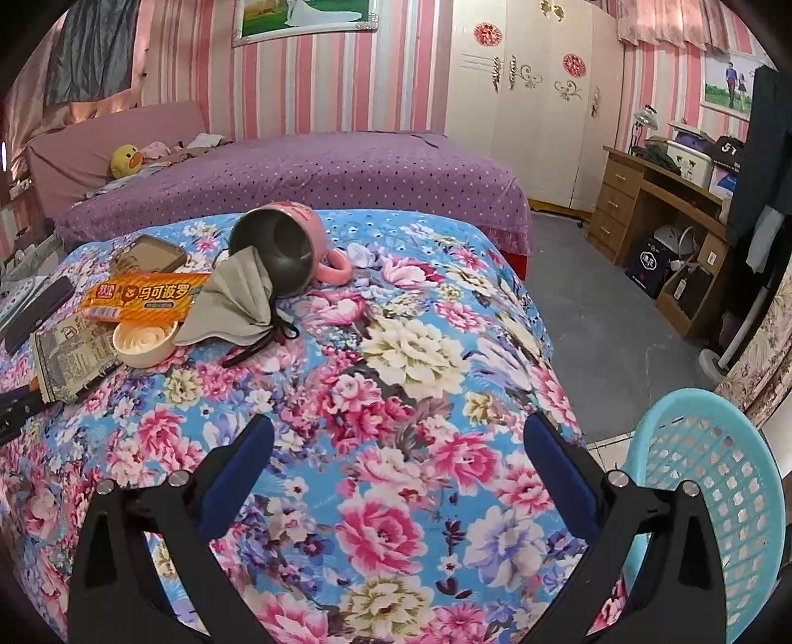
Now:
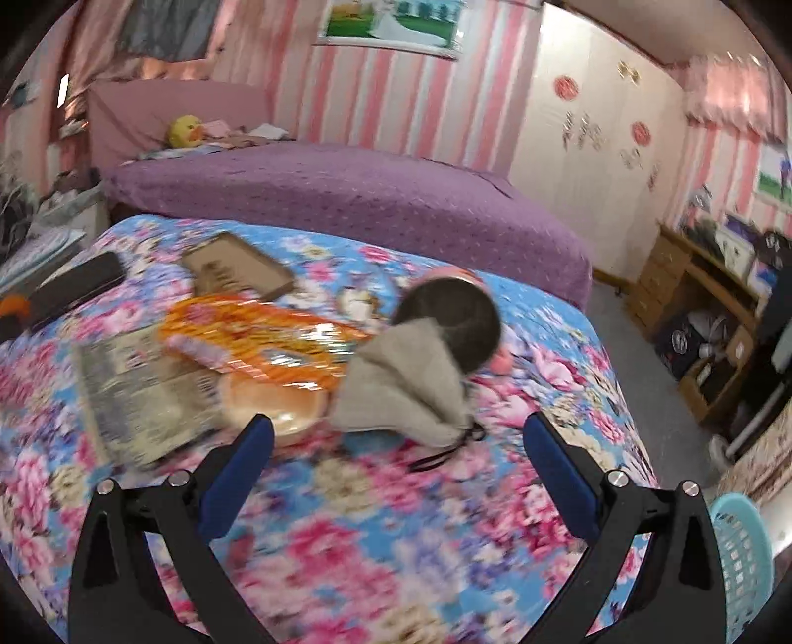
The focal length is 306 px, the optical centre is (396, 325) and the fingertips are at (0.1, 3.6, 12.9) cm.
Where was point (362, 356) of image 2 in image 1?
[203, 290]
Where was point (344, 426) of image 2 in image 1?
[184, 340]
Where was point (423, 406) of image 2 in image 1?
[244, 316]
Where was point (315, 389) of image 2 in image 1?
[174, 322]
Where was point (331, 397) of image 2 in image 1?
[182, 324]
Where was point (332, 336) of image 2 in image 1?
[192, 283]
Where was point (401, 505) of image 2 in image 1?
[216, 395]
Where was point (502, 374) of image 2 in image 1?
[341, 284]
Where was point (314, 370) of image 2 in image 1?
[176, 309]
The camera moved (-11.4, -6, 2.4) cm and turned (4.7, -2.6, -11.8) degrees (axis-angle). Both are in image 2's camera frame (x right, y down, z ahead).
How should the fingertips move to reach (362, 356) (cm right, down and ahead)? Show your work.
In image 1: (203, 290)
Lens distortion: too large to triangulate
Estimated depth ~ 19.2 cm
Right of the camera = (x - centre x) * depth / focal length = (362 - 396) * 19.2 / 306 = -2.1 cm
Down from the camera = (y - centre y) * depth / focal length = (356 - 325) * 19.2 / 306 = 1.9 cm
Offset = (right, down, depth) - fingertips = (-2.1, 1.9, 19.2) - (0.1, 3.6, 12.9) = (-2.2, -1.7, 6.3) cm
If I closed now, would that point be between the fingertips? no
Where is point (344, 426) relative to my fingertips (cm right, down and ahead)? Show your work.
In image 1: (184, 340)
Lens distortion: too large to triangulate
Estimated depth ~ 16.0 cm
Right of the camera ~ -2.9 cm
Down from the camera ~ 5.5 cm
Offset = (right, down, depth) - fingertips = (-2.9, 5.5, 16.0) - (0.1, 3.6, 12.9) = (-3.0, 1.9, 3.1) cm
If I closed now, would that point be between the fingertips? no
